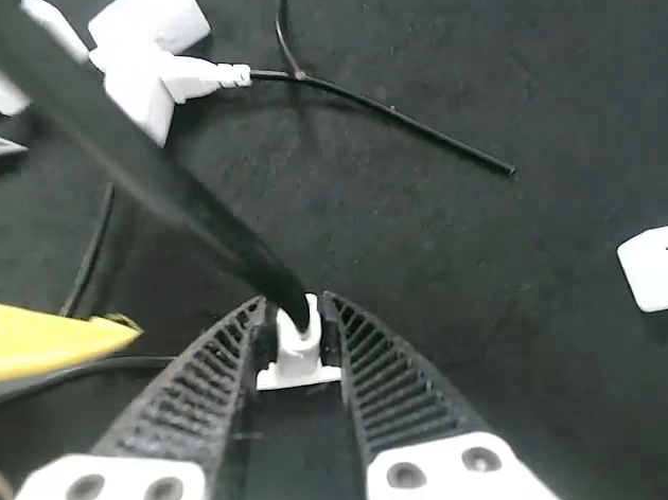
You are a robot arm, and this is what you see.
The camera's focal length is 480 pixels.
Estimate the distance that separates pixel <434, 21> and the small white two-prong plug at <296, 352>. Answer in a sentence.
The segment joining pixel <434, 21> and the small white two-prong plug at <296, 352> has a length of 192 mm.
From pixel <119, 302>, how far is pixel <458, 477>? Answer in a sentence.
The estimated distance from pixel <458, 477> to pixel <119, 302> is 176 mm.
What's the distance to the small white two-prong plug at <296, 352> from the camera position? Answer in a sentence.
Relative to the camera, the small white two-prong plug at <296, 352> sits at a depth of 125 mm.
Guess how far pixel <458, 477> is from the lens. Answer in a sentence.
Measured from the camera, pixel <458, 477> is 74 mm away.
